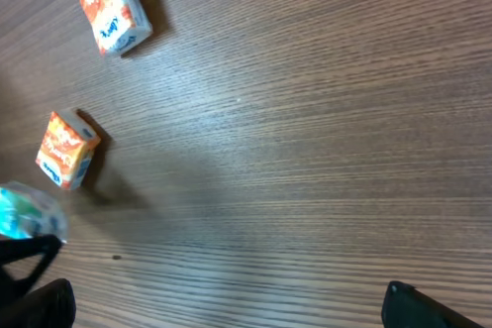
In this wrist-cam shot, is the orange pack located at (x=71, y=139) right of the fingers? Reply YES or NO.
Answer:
NO
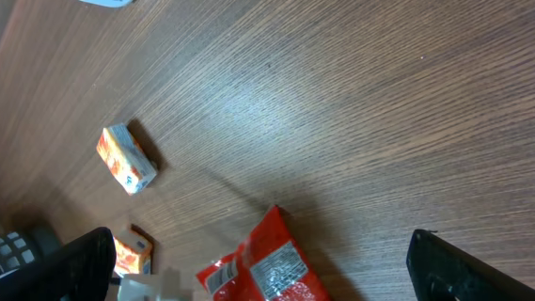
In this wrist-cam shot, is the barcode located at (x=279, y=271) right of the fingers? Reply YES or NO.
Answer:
YES
